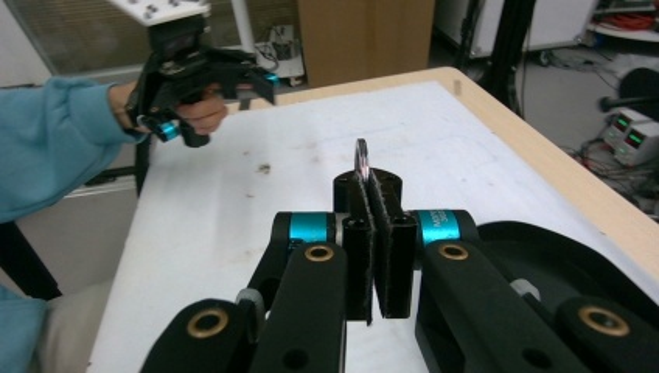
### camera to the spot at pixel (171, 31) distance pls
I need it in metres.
0.315m

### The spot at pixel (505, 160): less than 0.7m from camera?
yes

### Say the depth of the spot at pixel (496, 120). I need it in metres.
0.553m

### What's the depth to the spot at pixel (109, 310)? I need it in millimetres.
325mm

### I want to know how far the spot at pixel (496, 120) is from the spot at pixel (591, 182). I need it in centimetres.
17.3cm

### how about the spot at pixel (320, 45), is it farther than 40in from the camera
yes

